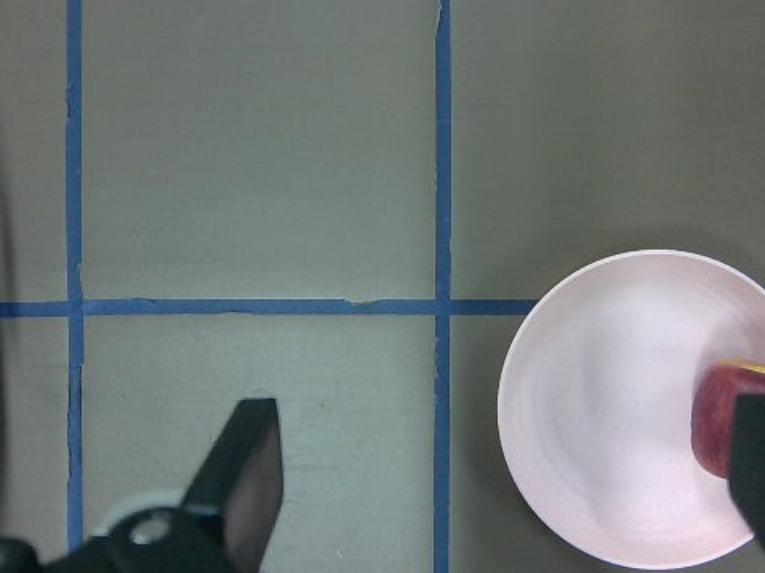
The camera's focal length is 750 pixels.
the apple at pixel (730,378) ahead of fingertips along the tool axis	10 in
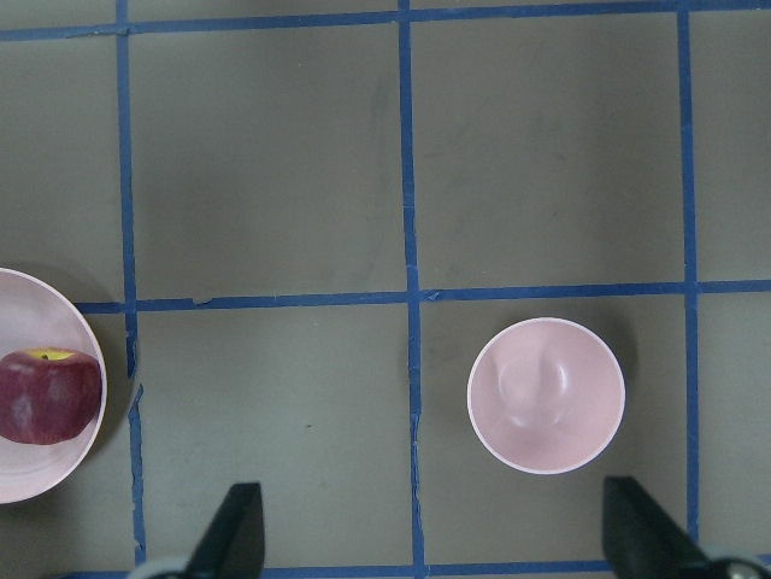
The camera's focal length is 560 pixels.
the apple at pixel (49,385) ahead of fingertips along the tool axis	10 in
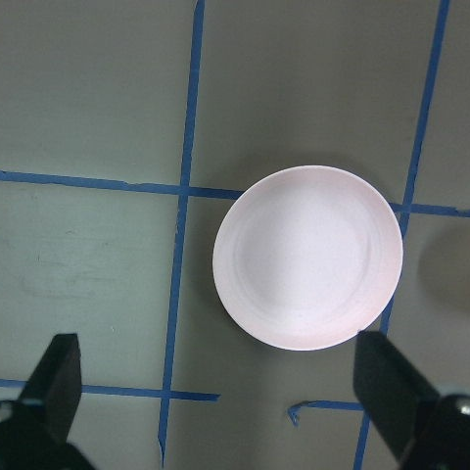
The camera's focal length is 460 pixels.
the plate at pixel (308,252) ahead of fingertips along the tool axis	13 in
